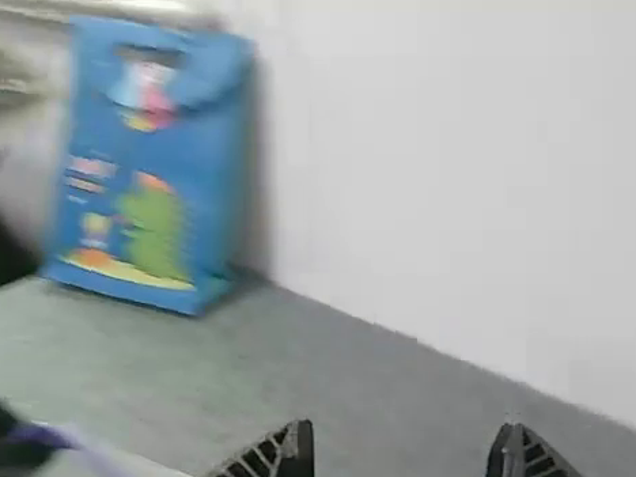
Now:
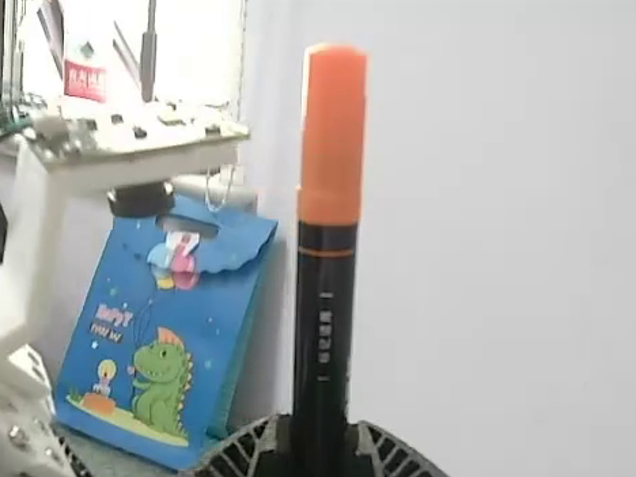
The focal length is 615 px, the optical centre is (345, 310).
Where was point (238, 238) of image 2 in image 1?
[208, 62]
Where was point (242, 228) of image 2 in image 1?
[210, 50]
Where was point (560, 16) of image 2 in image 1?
out of view
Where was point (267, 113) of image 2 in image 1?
out of view
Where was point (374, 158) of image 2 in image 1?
out of view
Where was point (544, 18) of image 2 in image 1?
out of view
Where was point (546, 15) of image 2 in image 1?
out of view
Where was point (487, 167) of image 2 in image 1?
out of view
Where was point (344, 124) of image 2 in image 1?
out of view
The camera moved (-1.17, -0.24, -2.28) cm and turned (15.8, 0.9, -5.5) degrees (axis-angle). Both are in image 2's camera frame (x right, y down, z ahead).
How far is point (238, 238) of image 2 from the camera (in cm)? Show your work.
In image 1: (208, 62)
Lens distortion: small
Without the rotation = (208, 62) rotated by (-15.8, -0.9, 5.5) degrees = (223, 232)
Shift in x = 223 - 238 = -15 px
Pixels from centre = 223 - 345 = -122 px
Depth = (focal length × move right - pixels from centre × move ahead) / shift = (615 × (-1.17) - (-122) × (-2.28)) / (-15) = (-719.55 - 278.16) / (-15) = -997.71 / (-15) = 66.5 cm
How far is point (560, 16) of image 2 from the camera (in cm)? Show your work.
In image 1: out of view, so can't triangulate
Estimated depth ≈ 46.9 cm
